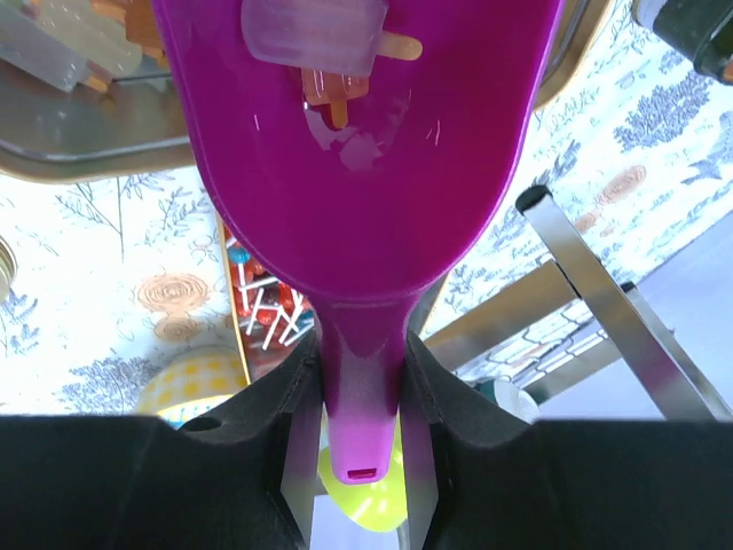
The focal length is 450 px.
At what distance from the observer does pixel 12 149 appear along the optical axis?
123 millimetres

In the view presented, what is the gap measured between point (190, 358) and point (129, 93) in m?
0.19

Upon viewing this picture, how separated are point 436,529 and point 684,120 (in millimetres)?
319

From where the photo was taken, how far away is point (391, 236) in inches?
3.58

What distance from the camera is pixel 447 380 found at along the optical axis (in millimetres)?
97

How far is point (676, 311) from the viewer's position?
0.49 meters

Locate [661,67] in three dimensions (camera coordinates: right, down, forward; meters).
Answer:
(0.159, -0.115, 0.240)

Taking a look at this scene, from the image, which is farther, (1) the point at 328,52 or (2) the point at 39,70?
(2) the point at 39,70

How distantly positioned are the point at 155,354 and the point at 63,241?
124mm

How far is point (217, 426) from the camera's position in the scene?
0.07 meters

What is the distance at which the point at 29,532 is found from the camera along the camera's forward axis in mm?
30

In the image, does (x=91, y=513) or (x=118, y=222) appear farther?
(x=118, y=222)

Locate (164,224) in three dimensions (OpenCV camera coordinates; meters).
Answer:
(-0.101, -0.028, 0.222)

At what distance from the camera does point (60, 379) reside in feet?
1.00

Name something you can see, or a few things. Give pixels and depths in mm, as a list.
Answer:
- purple scoop [361,195]: 89 mm

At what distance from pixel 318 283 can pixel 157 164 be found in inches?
3.21

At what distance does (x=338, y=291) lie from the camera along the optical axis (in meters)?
0.09
